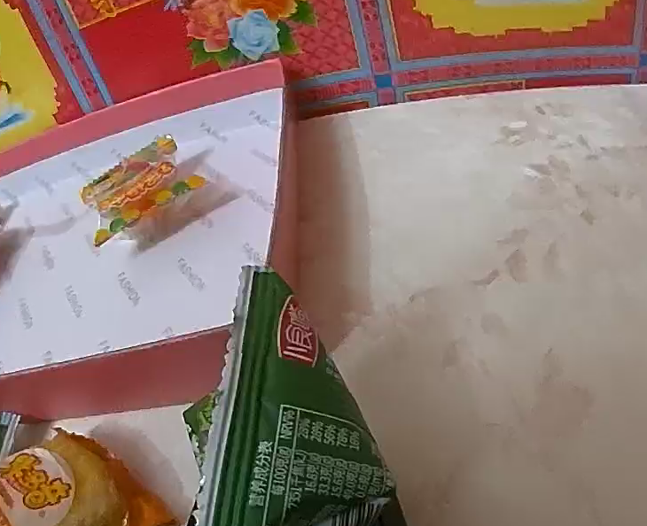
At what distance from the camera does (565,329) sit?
14.8cm

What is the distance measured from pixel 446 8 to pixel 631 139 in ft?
0.345

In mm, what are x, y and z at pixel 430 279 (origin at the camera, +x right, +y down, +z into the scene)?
(35, 5, 175)

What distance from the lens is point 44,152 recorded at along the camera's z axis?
285 mm

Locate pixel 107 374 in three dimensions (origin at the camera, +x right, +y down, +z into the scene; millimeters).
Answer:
(-61, 30, 144)

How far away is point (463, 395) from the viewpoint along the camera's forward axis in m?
0.141

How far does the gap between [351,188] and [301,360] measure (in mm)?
132

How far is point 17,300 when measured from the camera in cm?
21.9

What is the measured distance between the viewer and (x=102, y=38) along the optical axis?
24.7cm

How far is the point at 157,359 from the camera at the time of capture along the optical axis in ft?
0.460

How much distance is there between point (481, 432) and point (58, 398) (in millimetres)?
127

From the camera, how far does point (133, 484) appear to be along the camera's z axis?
132 millimetres

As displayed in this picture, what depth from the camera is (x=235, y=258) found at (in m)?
0.203

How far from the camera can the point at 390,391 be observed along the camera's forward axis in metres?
0.147

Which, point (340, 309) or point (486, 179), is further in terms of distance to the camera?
point (486, 179)

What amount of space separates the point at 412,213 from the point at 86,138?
191 mm

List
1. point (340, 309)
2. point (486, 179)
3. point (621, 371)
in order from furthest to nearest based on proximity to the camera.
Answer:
point (486, 179)
point (340, 309)
point (621, 371)

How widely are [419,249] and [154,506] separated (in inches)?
4.66

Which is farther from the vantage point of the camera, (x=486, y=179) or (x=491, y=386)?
(x=486, y=179)

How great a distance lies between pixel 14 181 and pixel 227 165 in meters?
0.146

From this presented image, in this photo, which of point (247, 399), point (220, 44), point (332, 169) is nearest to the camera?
point (247, 399)

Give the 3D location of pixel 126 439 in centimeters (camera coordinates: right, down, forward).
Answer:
(-6.1, 5.3, 15.3)

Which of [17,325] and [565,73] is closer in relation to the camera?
[17,325]
